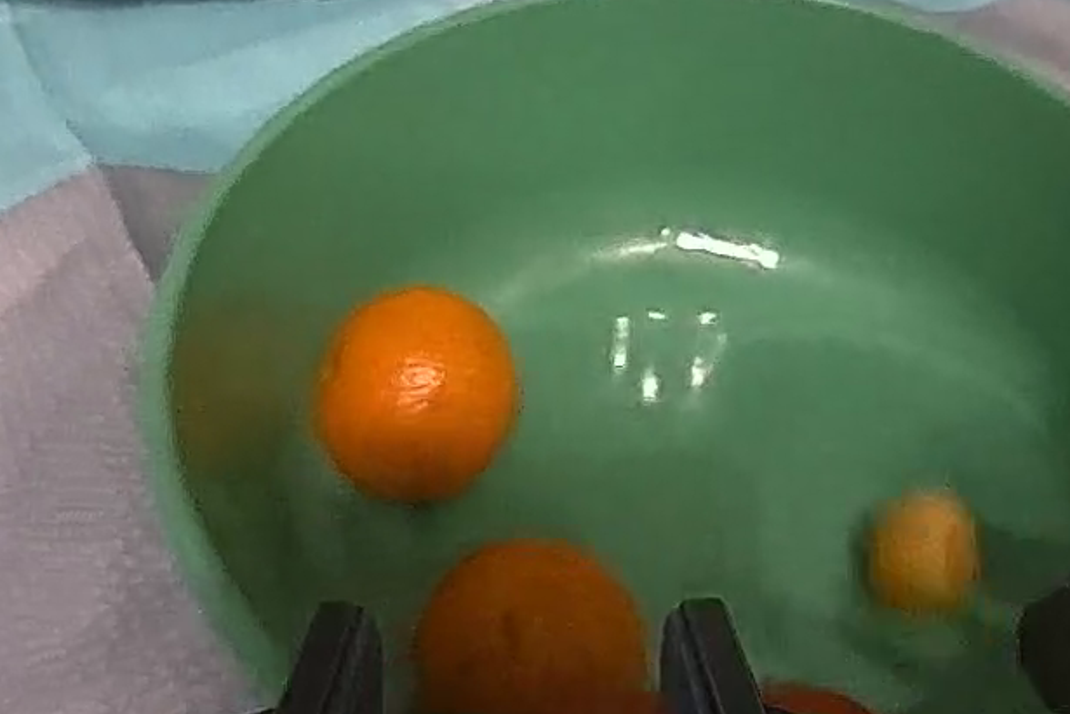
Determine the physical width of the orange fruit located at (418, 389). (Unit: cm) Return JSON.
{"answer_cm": 4.1}
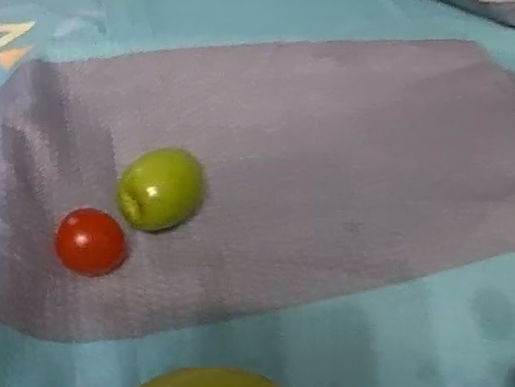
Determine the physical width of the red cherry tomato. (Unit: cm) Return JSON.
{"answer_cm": 2.9}
